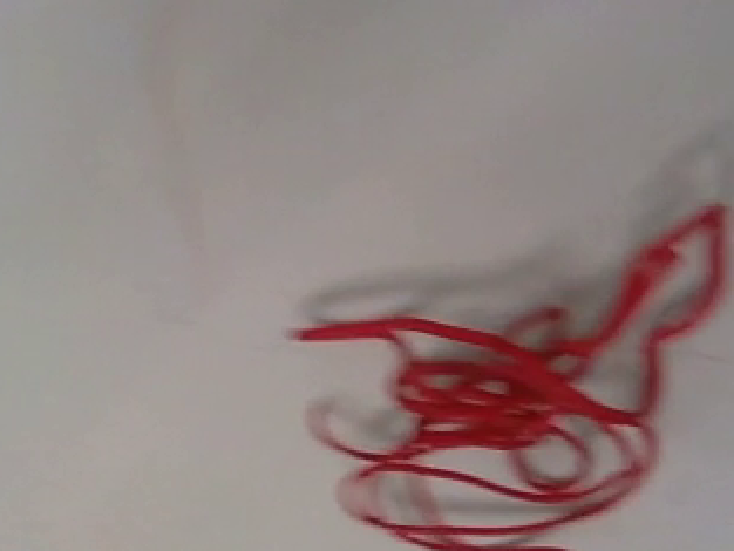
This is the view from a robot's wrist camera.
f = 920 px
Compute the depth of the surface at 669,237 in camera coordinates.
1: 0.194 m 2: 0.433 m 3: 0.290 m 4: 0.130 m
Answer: 1
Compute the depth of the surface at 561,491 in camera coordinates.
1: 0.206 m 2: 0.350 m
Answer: 1
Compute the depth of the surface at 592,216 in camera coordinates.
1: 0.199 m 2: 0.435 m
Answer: 1
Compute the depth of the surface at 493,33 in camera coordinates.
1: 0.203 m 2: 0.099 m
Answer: 1
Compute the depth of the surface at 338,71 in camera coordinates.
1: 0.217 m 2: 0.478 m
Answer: 1
